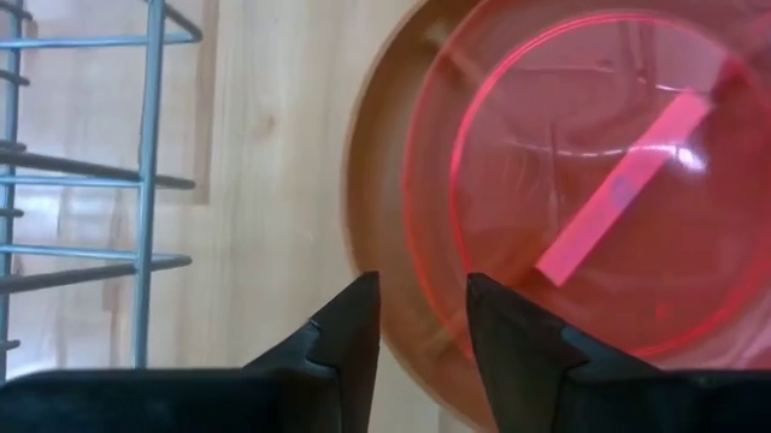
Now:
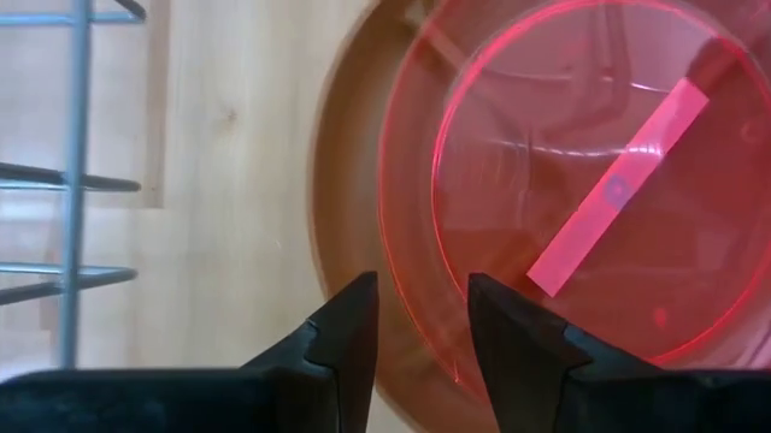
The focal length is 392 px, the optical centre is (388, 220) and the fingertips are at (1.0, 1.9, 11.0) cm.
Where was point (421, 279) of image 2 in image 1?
[440, 268]
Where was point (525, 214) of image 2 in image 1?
[535, 212]
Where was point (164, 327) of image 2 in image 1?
[210, 311]
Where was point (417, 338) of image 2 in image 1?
[435, 323]
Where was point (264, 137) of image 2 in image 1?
[299, 142]
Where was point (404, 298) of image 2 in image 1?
[424, 286]
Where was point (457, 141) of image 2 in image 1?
[473, 146]
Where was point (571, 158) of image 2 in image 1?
[579, 159]
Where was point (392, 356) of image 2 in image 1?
[414, 338]
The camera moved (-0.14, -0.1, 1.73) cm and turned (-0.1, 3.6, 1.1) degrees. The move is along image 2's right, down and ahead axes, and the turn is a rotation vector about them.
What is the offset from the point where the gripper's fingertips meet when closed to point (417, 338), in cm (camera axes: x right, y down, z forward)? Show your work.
In image 1: (435, 323)
Lens distortion: small
With the camera's turn undone = (435, 323) rotated by (0.1, -3.6, -1.1) degrees = (412, 321)
Parallax in y = 321 - 338 = -17 px
Pixels from centre = 321 - 220 = 101 px
Depth = (focal length × move down - pixels from centre × move ahead) / parallax = (392 × (-0.1) - 101 × 1.73) / (-17) = (-39.2 - 174.73) / (-17) = -213.93 / (-17) = 12.6 cm
Right of the camera = (x - centre x) × depth / focal length = (417 - 388) × 12.6 / 392 = 0.9 cm
Down from the camera = (y - centre y) × depth / focal length = (338 - 220) × 12.6 / 392 = 3.8 cm
Offset = (right, down, depth) - fingertips = (0.9, 3.8, 12.6) - (1.0, 1.9, 11.0) = (-0.1, 1.9, 1.6) cm
Between the fingers? no
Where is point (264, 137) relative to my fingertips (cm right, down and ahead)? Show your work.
In image 1: (299, 142)
Lens distortion: small
With the camera's turn undone = (299, 142) rotated by (0.1, -3.6, -1.1) degrees = (271, 142)
Parallax in x = 271 - 264 = 7 px, too small to triangulate
Depth by eye ≈ 18.8 cm
Right of the camera = (x - centre x) × depth / focal length = (264 - 388) × 18.8 / 392 = -5.9 cm
Down from the camera = (y - centre y) × depth / focal length = (137 - 220) × 18.8 / 392 = -4.0 cm
Offset = (right, down, depth) - fingertips = (-5.9, -4.0, 18.8) - (1.0, 1.9, 11.0) = (-6.9, -5.9, 7.8) cm
Between the fingers? no
